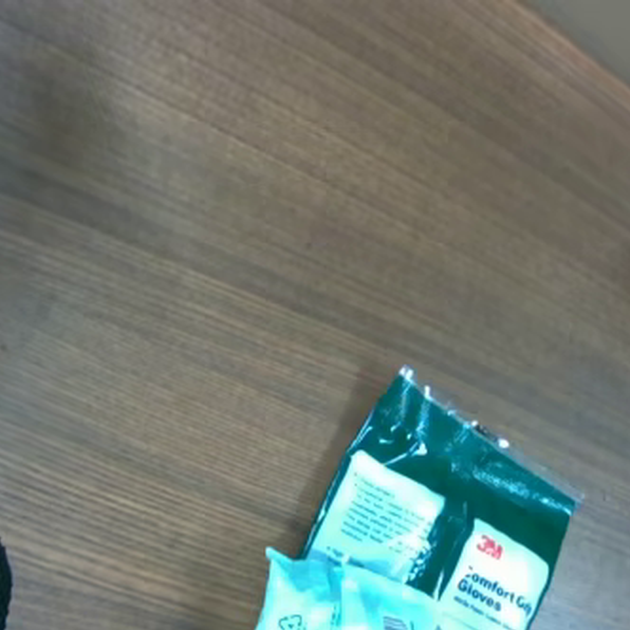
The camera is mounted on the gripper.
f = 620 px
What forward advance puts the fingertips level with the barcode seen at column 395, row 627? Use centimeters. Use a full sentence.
Along the tool axis, the barcode seen at column 395, row 627 sits beyond the tool tip by 11.1 cm.
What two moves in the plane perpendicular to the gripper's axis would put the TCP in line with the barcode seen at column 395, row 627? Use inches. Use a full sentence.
The in-plane displacement from the gripper axis to the barcode seen at column 395, row 627 amounts to 1.2 in right and 6.0 in down.
